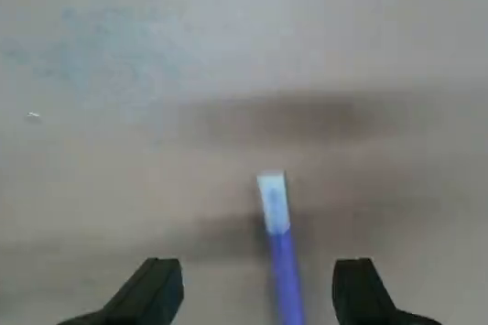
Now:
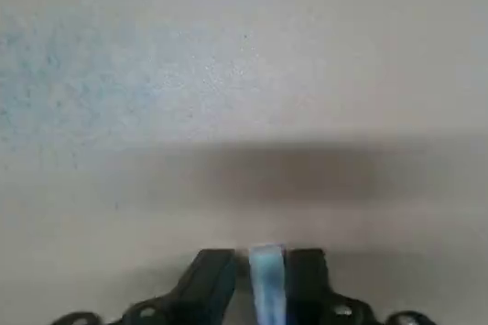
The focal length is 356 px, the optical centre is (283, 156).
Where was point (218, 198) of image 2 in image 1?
[234, 137]
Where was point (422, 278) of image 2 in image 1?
[391, 197]
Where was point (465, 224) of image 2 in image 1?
[426, 156]
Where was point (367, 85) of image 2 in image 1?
[350, 47]
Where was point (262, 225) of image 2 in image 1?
[269, 158]
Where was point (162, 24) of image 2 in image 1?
out of view
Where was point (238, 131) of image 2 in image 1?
[249, 85]
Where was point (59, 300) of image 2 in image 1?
[118, 216]
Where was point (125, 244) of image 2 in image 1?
[165, 174]
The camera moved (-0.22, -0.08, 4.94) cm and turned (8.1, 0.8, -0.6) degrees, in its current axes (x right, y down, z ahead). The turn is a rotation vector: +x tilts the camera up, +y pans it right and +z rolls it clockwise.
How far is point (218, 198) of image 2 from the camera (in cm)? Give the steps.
Same point in image 1: (234, 137)
Lens distortion: small
With the camera's turn undone = (234, 137) rotated by (-8.1, -0.8, 0.6) degrees = (229, 187)
Shift in x = 229 - 218 = 11 px
Pixels from centre = 229 - 283 = -54 px
Depth = (focal length · move right - pixels from centre · move ahead) / shift = (356 · (-0.22) - (-54) · 4.94) / 11 = (-78.32 - (-266.76)) / 11 = 188.44 / 11 = 17.1 cm
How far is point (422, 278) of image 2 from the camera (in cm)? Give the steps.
Same point in image 1: (391, 197)
Lens distortion: small
With the camera's turn undone = (391, 197) rotated by (-8.1, -0.8, 0.6) degrees = (388, 250)
Shift in x = 388 - 422 = -34 px
Pixels from centre = 388 - 283 = 105 px
Depth = (focal length · move right - pixels from centre · move ahead) / shift = (356 · (-0.22) - 105 · 4.94) / (-34) = (-78.32 - 518.7) / (-34) = -597.02 / (-34) = 17.6 cm
